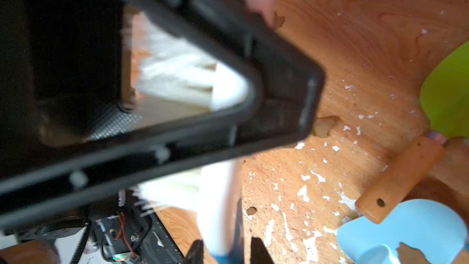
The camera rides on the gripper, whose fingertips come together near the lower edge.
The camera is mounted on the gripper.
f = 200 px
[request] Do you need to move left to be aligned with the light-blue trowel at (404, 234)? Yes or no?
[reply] no
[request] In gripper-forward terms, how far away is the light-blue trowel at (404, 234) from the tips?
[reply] around 6.0 centimeters
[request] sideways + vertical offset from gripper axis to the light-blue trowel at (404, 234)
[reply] right 15.6 centimeters, then down 6.3 centimeters
